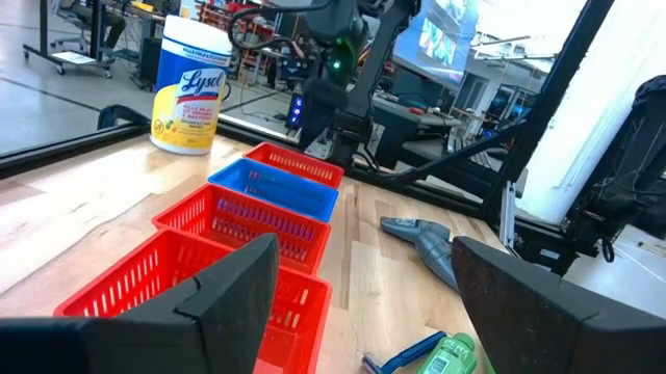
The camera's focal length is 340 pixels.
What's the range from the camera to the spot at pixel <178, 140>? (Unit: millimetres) approximately 531 millimetres
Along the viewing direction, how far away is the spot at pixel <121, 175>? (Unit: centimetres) approximately 42.6 centimetres
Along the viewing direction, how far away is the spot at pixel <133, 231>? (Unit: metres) approximately 0.347 metres
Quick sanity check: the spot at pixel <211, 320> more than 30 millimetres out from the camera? yes
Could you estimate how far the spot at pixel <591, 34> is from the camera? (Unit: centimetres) approximately 61.9 centimetres
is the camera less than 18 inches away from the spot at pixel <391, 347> yes
